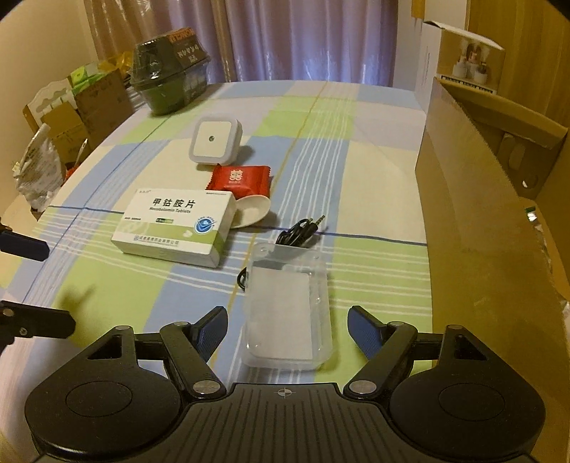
[INFO] distant one of the spot at pixel <212, 364>, the table located at <374, 171>: table located at <374, 171>
[INFO] the dark wrapped tub located at <167, 77> depth value (millimeters): 402
[INFO] the cardboard box located at <474, 199> z-depth (millimeters): 129
[INFO] distance from camera to the square white night light located at <216, 141> (millimeters): 309
[INFO] depth reading for the red snack packet located at <241, 180> (millimeters): 280
[INFO] distance from camera to the spot at pixel <78, 169> (millimeters): 394
[INFO] 3D dist the small white dish located at <251, 210> to the square white night light located at <216, 141> (millimeters): 121
[INFO] foreground pick, the spot at pixel <273, 209> vs the spot at pixel <311, 46>: spot at pixel <273, 209>
